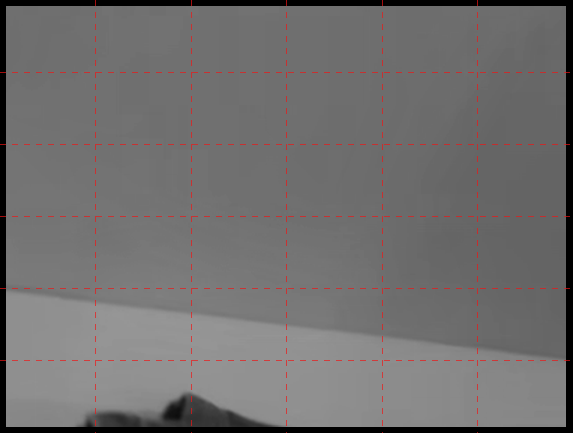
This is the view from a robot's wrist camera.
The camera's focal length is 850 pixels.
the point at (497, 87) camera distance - 32.2 centimetres.
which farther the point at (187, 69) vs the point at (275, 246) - The point at (275, 246).
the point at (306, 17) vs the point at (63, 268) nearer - The point at (306, 17).
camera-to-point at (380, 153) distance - 33.3 centimetres.
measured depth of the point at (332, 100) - 31.4 centimetres.
